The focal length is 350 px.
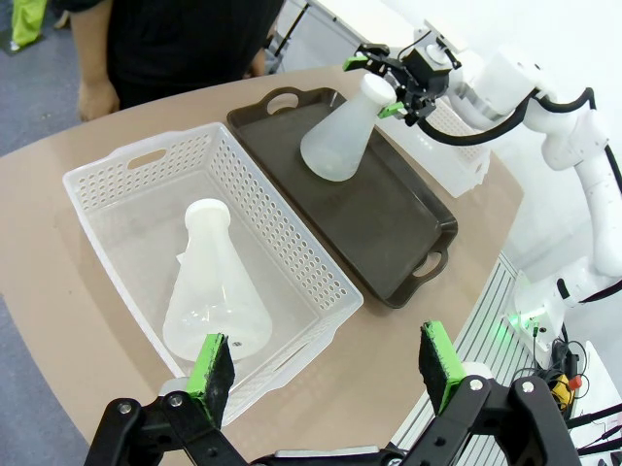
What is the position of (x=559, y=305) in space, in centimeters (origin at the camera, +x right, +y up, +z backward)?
(66.6, -18.1, -76.3)

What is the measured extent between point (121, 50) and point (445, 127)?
745mm

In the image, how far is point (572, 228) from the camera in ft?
4.274

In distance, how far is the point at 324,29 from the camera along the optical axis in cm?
180.7

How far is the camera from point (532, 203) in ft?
4.654

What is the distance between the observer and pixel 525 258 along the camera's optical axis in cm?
154.4

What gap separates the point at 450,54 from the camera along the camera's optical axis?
46.0cm

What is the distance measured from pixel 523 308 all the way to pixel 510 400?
93.2 cm

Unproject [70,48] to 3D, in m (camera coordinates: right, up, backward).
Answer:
(-1.463, 1.158, -1.559)

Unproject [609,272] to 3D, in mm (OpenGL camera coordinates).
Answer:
(694, -80, -598)

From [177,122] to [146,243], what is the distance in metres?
0.211

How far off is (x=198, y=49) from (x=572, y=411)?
1267 millimetres

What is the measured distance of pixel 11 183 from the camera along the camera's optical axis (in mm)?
324

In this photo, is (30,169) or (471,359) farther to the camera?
(471,359)

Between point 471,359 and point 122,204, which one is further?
point 471,359

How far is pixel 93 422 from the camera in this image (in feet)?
0.865

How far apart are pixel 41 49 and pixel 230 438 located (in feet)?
7.717

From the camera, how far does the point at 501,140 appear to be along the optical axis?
1.416 metres

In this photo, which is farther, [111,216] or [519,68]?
[519,68]

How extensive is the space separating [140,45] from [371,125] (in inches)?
16.95

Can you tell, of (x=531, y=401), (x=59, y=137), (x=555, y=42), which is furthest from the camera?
(x=555, y=42)

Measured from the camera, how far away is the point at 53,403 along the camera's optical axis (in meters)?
0.862

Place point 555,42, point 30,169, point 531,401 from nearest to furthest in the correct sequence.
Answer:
point 531,401, point 30,169, point 555,42
